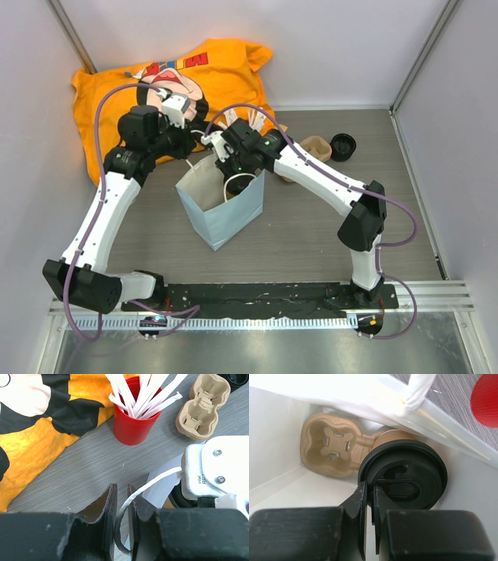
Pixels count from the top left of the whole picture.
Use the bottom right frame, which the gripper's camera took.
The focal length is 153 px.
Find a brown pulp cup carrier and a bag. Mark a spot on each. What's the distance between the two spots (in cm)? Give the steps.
Brown pulp cup carrier: pixel (329, 446), depth ≈ 29.9 cm
Bag: pixel (280, 424), depth ≈ 20.9 cm
Offset in the image plane ≈ 4.5 cm
Depth offset = 29.9 − 20.9 = 9.0 cm
Distance = √(offset in the image plane² + depth offset²) = √(4.5² + 9.0²) = 10.1 cm
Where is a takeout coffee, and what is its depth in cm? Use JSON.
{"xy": [412, 467], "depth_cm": 13.4}
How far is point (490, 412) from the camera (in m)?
0.233
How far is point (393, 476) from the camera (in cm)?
13.9
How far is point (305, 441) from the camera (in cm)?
26.9
